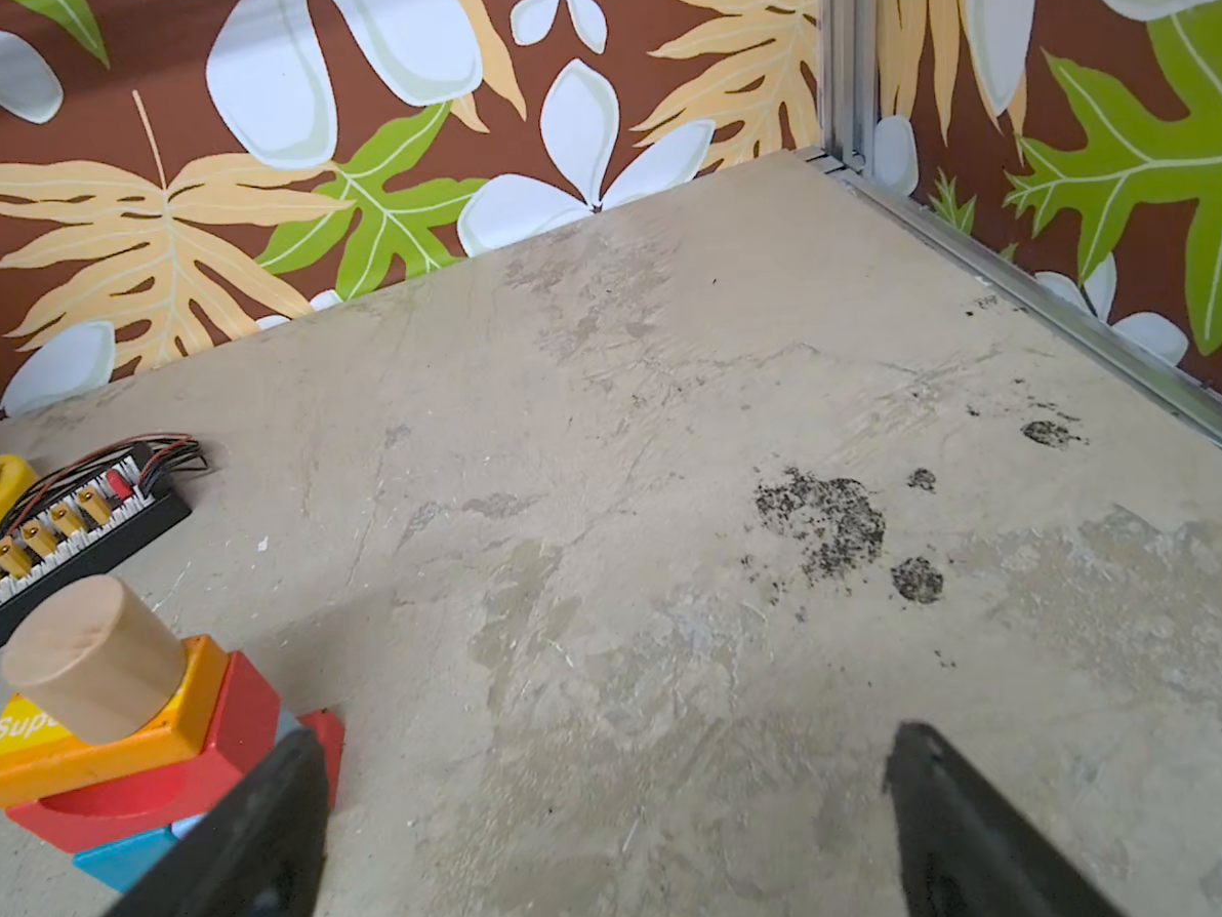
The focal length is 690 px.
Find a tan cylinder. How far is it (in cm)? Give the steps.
Position in the image: (89, 655)
Endpoints: (38, 606), (151, 718)
Span in pixels = √((151 - 38)² + (718 - 606)²) = 159 px
Physical span ≈ 4.0 cm
Distance from the camera = focal length · physical span / span in pixels = 690 · 4.0 / 159 = 17.4 cm
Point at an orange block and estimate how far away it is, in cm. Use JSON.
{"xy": [35, 763], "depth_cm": 18.2}
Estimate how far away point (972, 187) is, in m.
0.495
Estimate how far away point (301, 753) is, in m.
0.090
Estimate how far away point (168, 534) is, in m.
0.377
